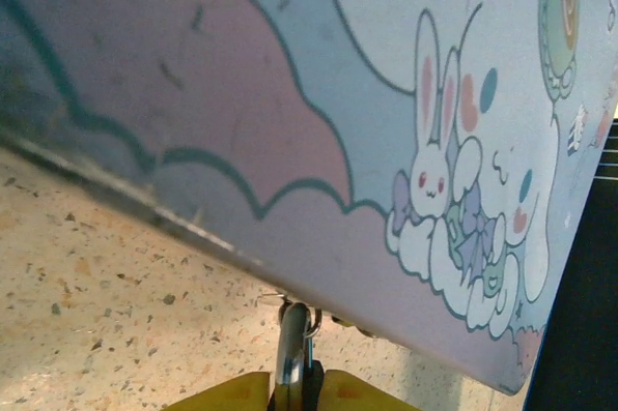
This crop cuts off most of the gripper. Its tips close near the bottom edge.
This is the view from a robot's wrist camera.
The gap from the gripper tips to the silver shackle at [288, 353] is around 1.9 cm.
